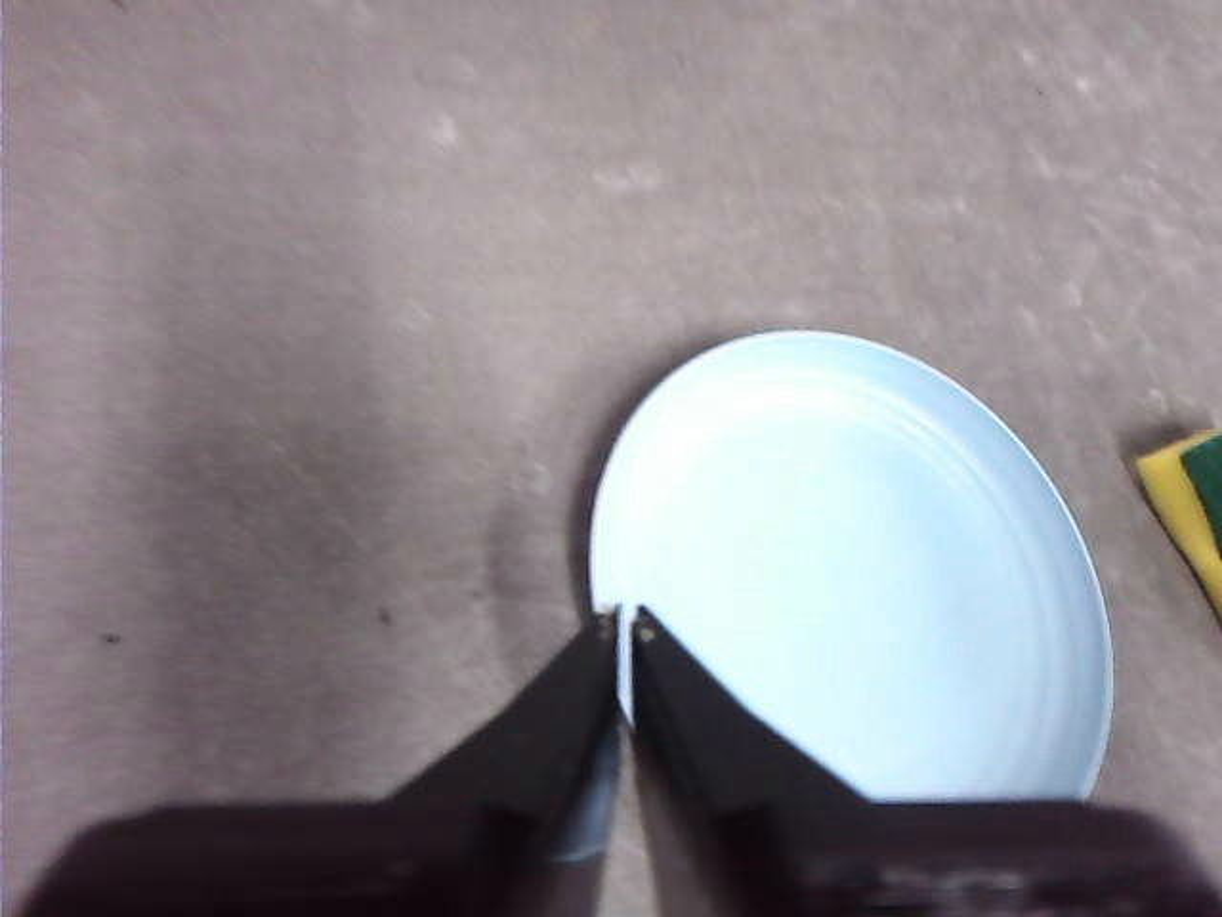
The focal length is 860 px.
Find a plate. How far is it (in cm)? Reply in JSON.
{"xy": [833, 524], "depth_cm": 33.1}
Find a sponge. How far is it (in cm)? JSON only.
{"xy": [1180, 476], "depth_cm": 38.8}
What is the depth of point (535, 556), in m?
0.294
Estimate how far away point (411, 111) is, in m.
0.354
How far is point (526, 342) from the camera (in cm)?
32.6
